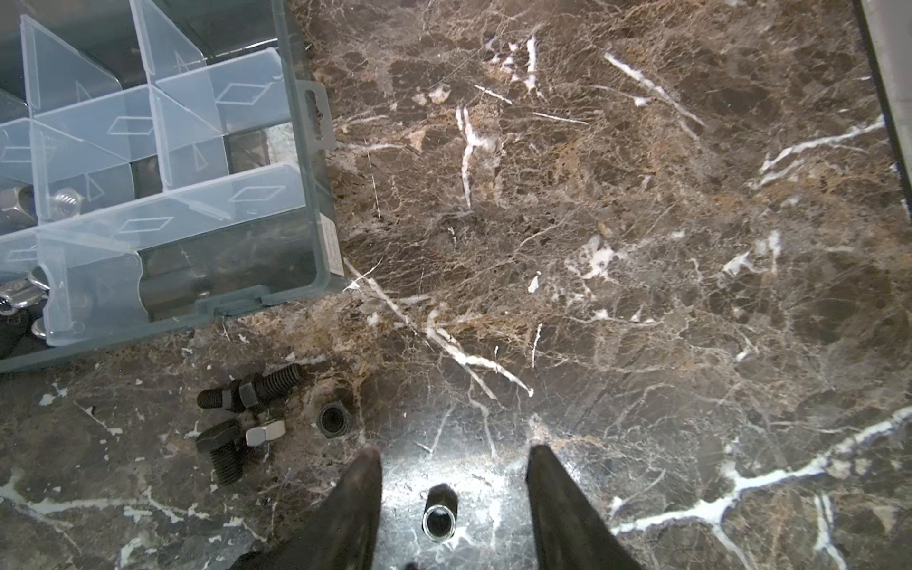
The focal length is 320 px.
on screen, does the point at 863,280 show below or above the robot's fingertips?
Above.

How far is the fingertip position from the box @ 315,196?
0.155 meters.

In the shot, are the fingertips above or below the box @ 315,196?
Below.

